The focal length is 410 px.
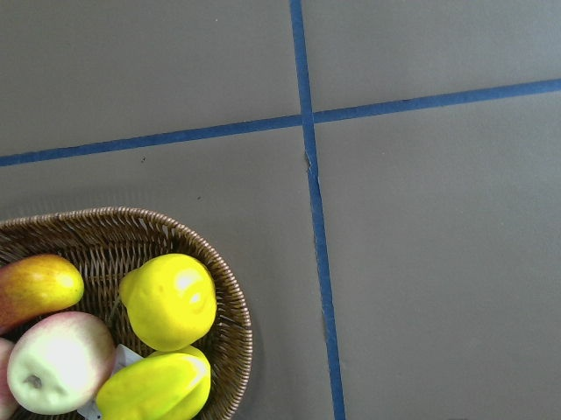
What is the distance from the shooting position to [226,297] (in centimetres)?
35.2

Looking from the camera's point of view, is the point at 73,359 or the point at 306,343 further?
the point at 306,343

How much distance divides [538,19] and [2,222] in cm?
49.4

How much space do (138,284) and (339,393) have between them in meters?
0.208

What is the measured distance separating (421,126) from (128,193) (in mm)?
278

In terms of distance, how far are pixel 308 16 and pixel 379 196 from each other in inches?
6.85

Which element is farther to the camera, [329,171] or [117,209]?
[329,171]

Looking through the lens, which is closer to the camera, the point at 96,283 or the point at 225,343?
the point at 225,343

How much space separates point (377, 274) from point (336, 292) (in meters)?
0.041

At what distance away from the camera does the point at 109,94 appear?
387mm

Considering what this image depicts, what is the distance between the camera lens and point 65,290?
0.349m

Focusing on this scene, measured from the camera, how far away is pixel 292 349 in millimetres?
379

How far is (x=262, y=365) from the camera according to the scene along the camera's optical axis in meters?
0.382

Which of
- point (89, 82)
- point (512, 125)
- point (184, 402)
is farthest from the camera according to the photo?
point (89, 82)

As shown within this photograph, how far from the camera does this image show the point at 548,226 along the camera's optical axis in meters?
0.350

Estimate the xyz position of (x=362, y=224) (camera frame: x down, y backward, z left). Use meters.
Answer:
(0.014, -0.367, -0.073)

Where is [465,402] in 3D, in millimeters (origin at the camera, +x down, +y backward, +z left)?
(176, -364, -166)

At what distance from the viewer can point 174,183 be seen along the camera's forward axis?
0.384 metres

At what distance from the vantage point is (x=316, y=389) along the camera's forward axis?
1.241 feet

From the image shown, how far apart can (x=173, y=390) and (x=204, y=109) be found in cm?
24.4

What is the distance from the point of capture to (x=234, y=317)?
13.77 inches

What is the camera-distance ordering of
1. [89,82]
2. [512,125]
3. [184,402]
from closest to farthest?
[184,402] < [512,125] < [89,82]

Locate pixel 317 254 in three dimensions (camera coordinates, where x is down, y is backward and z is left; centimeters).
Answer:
(4.2, -37.3, -3.3)
